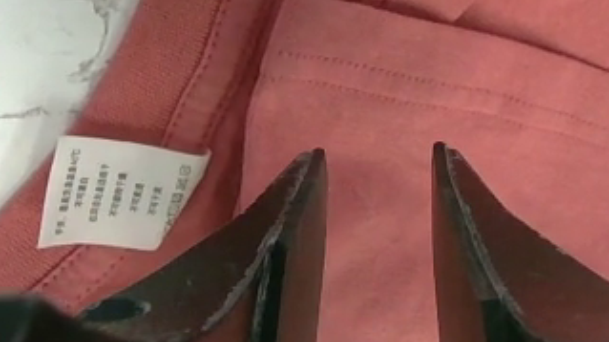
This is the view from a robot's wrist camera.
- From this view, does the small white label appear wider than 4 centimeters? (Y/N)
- N
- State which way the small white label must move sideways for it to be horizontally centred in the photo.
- right
